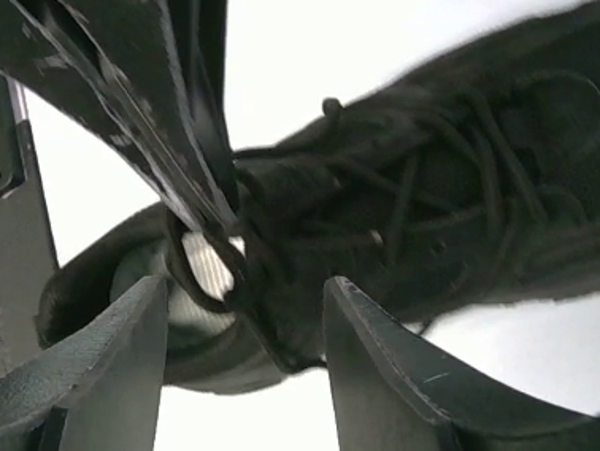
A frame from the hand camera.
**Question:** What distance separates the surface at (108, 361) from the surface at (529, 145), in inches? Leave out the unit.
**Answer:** 5.8

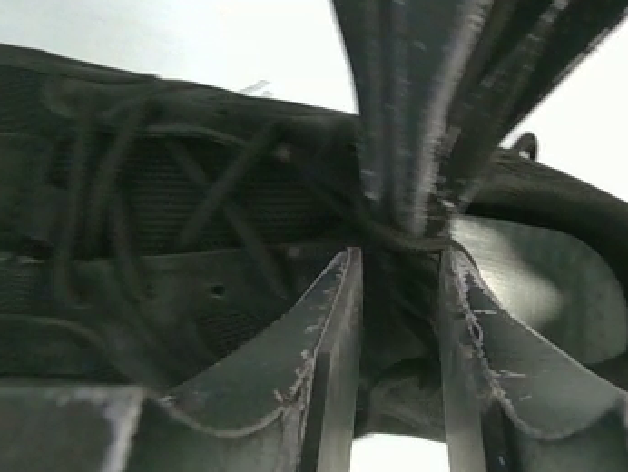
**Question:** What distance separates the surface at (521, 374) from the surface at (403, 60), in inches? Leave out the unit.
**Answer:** 2.2

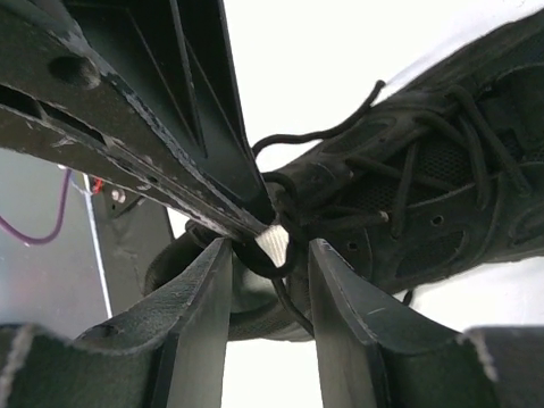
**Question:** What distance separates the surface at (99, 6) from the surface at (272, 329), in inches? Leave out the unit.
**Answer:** 6.0

